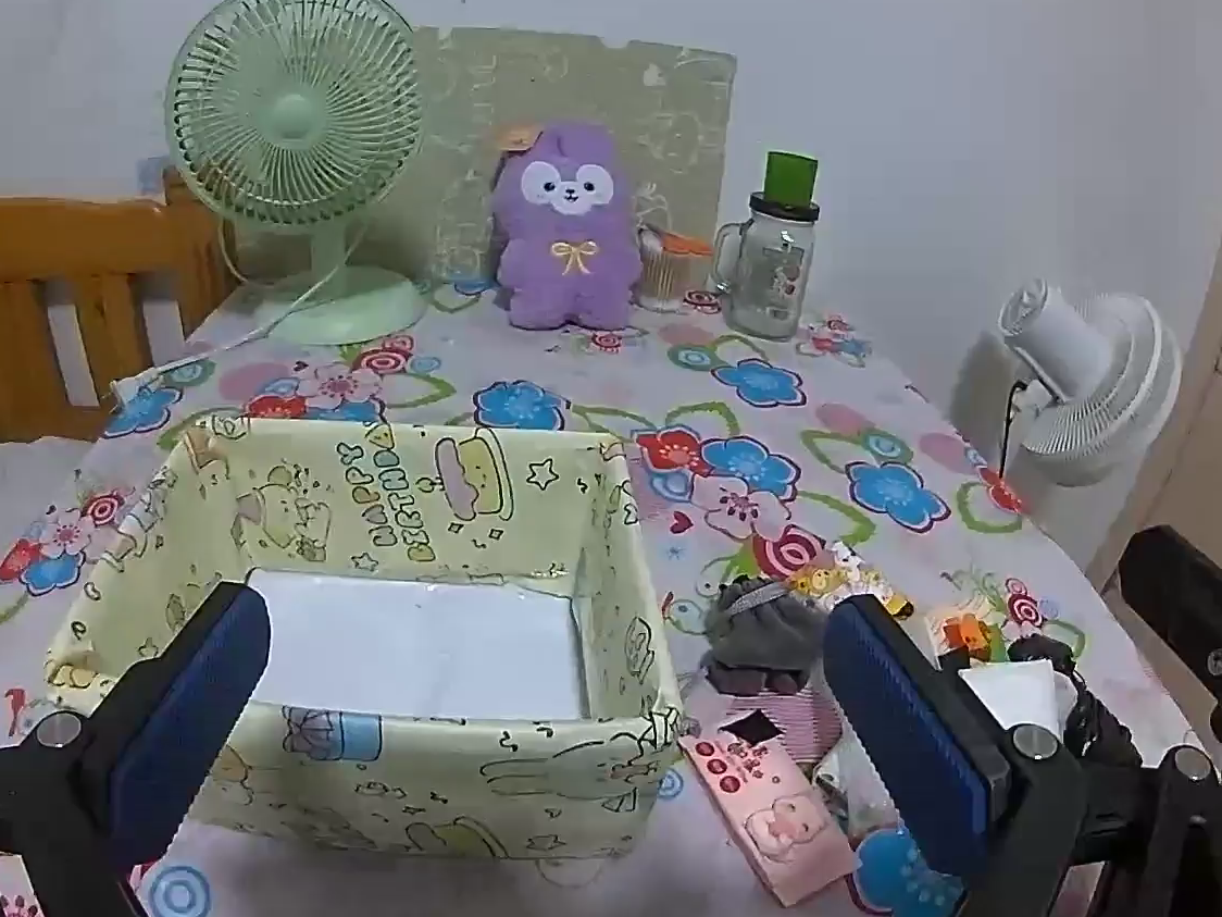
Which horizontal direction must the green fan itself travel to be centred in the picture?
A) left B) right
B)
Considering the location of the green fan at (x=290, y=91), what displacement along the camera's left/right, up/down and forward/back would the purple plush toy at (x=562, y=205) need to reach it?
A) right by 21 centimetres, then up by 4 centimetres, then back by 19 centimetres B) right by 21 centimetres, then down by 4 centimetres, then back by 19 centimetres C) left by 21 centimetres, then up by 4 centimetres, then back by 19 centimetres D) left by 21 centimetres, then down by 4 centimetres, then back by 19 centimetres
C)
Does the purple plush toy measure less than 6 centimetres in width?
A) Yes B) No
B)
